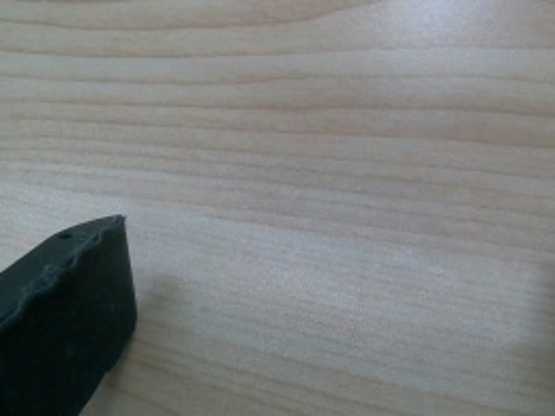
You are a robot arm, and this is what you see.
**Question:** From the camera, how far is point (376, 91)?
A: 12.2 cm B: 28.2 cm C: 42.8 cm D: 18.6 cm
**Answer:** A

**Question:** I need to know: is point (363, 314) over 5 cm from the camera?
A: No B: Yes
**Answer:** B

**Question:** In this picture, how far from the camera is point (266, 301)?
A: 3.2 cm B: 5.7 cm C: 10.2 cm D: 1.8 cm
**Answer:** C

